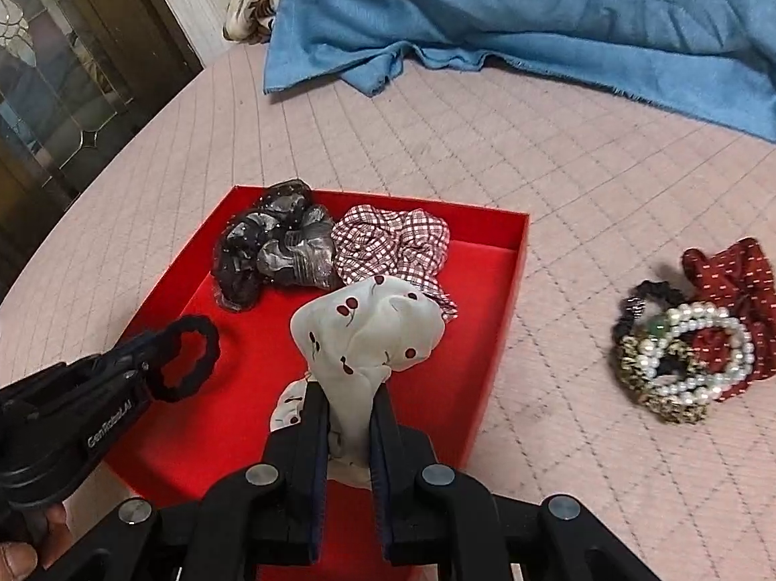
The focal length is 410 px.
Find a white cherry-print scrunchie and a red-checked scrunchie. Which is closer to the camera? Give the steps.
White cherry-print scrunchie: pixel (368, 341), depth ≈ 12.3 cm
Red-checked scrunchie: pixel (389, 240), depth ≈ 24.5 cm
Comparison: 12.3 < 24.5
Closer to the camera: white cherry-print scrunchie
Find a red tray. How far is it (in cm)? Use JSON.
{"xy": [489, 287], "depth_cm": 24.0}
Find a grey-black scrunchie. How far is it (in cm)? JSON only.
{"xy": [268, 247], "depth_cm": 25.0}
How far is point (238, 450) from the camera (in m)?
0.22
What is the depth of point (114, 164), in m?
0.61
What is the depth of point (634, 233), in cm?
22.7
